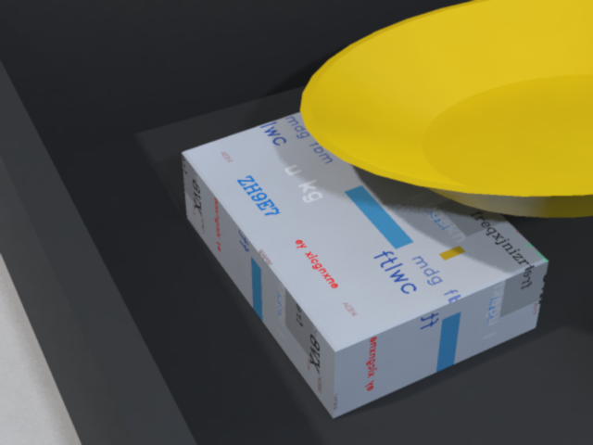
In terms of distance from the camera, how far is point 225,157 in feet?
1.206

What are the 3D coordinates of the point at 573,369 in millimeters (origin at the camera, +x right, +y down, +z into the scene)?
(79, 42, 342)

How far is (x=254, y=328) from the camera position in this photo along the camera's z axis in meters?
0.354

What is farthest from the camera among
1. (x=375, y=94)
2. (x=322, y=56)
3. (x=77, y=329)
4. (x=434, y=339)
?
(x=322, y=56)

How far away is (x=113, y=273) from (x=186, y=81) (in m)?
0.082

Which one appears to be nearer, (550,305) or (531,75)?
(550,305)

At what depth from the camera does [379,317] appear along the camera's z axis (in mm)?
318

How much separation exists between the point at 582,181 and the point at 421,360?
0.066m

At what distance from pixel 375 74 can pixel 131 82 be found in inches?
3.36

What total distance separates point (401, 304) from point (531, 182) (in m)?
0.050

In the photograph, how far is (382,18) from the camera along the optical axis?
44.0cm

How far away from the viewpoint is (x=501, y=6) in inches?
16.16

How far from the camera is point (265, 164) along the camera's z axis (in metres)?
0.365

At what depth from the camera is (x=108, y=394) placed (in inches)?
9.70

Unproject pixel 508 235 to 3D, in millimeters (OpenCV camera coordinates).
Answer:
(60, 4, 341)

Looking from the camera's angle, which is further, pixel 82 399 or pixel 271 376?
pixel 271 376

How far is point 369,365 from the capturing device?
1.055 ft
